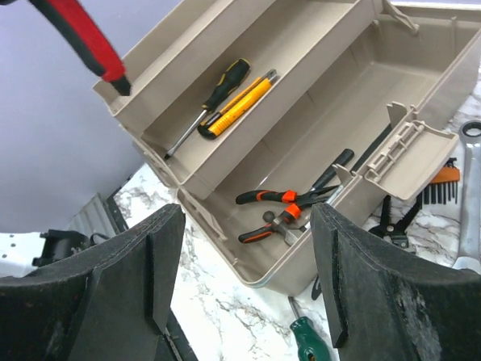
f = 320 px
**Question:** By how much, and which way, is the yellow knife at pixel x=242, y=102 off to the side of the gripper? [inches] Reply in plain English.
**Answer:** Taken left-right from the claw, the yellow knife at pixel x=242, y=102 is located 0.7 inches to the left.

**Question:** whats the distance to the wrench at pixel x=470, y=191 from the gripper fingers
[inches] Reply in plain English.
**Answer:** The straight-line distance between the gripper tips and the wrench at pixel x=470, y=191 is 13.3 inches.

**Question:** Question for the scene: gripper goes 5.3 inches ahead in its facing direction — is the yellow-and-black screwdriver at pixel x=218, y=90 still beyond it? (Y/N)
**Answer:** Y

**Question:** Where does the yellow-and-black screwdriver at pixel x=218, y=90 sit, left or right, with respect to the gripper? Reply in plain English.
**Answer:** The yellow-and-black screwdriver at pixel x=218, y=90 is positioned to the gripper's left.

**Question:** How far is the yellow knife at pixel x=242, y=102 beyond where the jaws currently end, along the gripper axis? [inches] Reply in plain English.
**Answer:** The gripper's remaining advance to be level with the yellow knife at pixel x=242, y=102 is 11.1 inches.

